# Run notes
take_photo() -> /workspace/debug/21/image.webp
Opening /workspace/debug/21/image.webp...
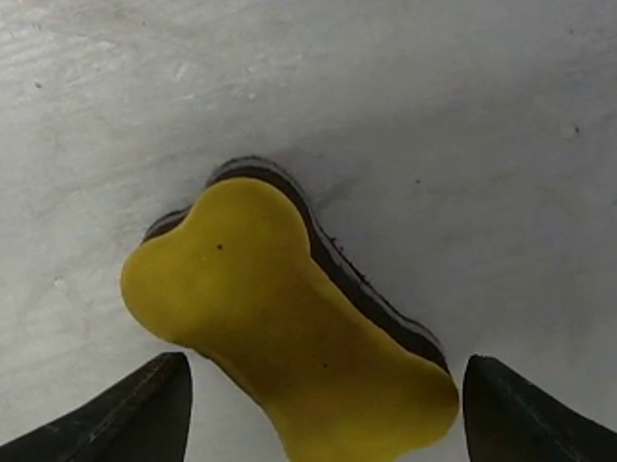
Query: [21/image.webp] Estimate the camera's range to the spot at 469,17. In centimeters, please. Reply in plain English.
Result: 13.8 cm from the camera.
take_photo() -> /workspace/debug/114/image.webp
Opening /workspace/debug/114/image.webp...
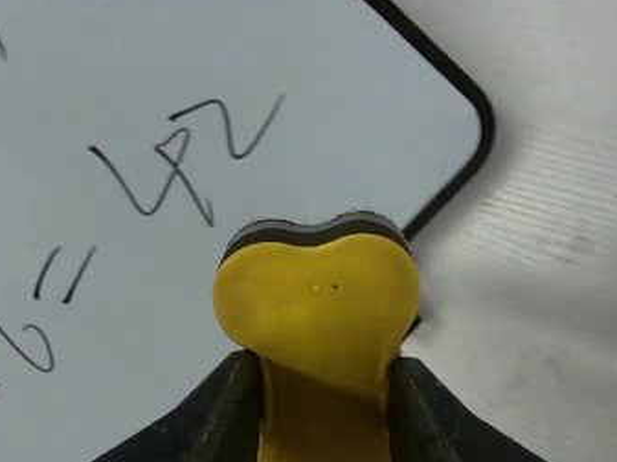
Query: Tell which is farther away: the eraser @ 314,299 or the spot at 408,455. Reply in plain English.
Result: The eraser @ 314,299 is farther.
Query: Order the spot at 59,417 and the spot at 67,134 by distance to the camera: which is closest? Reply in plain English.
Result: The spot at 67,134 is nearer.
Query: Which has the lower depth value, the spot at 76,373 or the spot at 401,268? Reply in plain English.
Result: Looks like the spot at 401,268.
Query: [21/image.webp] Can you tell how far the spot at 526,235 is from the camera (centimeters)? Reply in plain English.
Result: Around 15.3 cm.
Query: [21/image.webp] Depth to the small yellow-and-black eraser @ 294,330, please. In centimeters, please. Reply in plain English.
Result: Estimated at 13.9 cm.
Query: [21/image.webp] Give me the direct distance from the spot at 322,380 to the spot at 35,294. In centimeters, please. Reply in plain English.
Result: Around 6.6 cm.
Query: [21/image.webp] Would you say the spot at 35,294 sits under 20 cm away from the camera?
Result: Yes.
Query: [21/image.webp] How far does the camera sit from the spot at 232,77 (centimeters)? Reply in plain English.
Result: About 14.3 cm from the camera.
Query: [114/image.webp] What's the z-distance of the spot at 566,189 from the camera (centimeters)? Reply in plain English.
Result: It's about 25.2 cm away.
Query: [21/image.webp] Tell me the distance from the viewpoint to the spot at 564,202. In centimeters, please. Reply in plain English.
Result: The depth is 15.0 cm.
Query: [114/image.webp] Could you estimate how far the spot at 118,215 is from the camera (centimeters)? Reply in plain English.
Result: It's 23.8 cm away.
